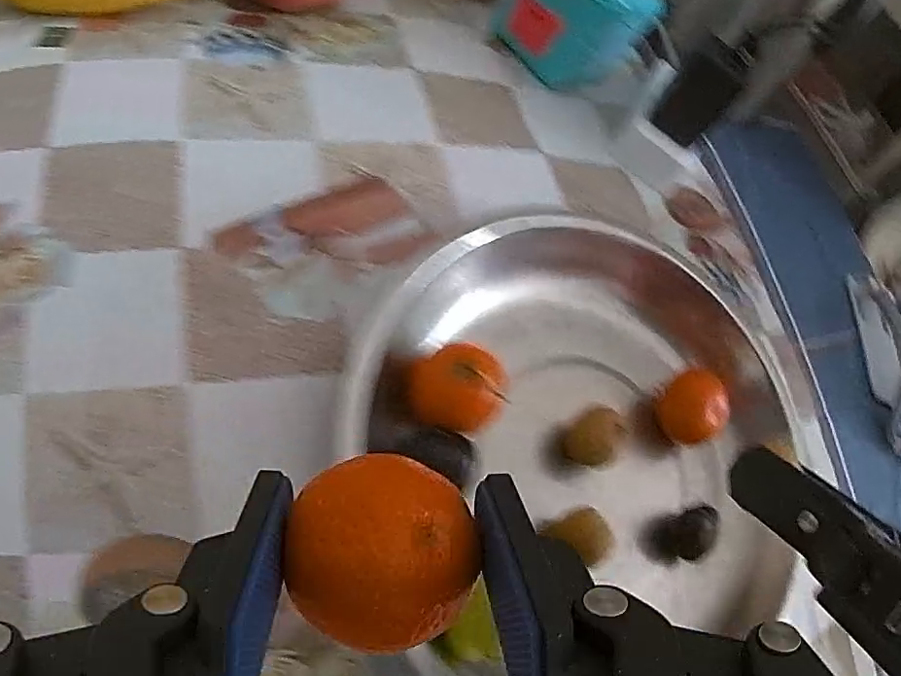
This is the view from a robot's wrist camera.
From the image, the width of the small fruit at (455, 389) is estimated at 3.7 cm.
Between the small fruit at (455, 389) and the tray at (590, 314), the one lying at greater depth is the tray.
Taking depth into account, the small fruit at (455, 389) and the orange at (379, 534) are 12.2 cm apart.
